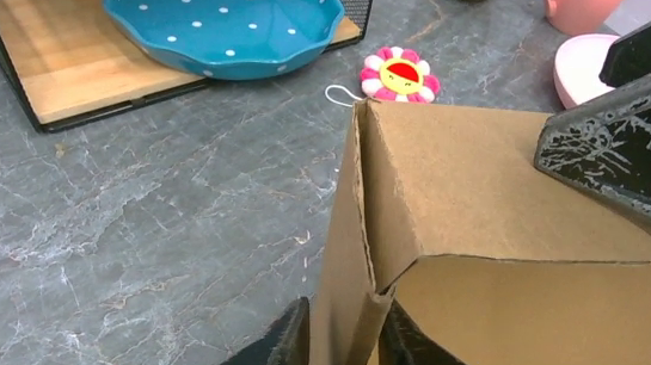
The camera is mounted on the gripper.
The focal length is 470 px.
If this photo were rotated 180 degrees, which side would the box seen at (516, 234) be on, right or left?

left

If the camera panned left, would the box seen at (516, 234)'s distance from the centre of the view grow?

yes

